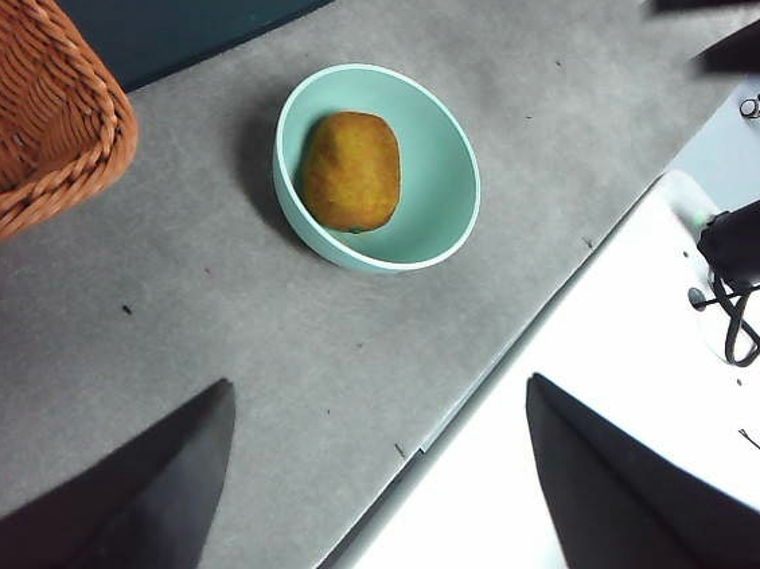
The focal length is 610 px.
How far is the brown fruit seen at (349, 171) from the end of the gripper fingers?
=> 0.214 m
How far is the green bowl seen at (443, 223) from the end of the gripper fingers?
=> 0.238 m
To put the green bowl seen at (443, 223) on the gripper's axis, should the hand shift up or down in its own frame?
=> down
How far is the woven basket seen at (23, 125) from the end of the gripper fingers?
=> 0.248 m
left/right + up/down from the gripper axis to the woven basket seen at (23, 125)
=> left by 0.167 m, up by 0.024 m
